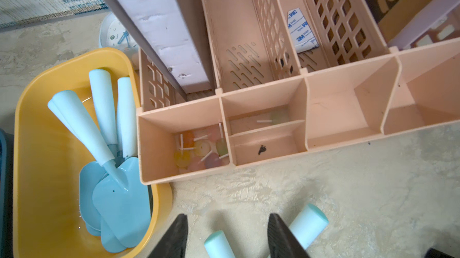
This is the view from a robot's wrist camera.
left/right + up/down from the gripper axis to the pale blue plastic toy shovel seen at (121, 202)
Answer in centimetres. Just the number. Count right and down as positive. (-13.3, +8.4)
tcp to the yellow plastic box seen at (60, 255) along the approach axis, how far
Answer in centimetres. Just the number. 5.2
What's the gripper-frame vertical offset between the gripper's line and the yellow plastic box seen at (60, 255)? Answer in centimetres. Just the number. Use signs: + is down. +11.9
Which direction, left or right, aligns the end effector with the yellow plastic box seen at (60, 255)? left
